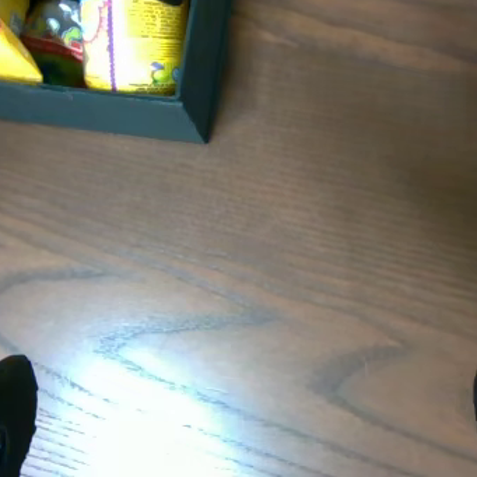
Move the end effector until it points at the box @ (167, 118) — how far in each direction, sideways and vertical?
1.8 in to the left and 0.8 in up should do it.

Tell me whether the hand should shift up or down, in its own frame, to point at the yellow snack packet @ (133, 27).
In the end effector's frame, pointing straight at the yellow snack packet @ (133, 27) requires the gripper to move up.

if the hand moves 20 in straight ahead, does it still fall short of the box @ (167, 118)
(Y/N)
N

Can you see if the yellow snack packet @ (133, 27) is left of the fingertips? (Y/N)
Y

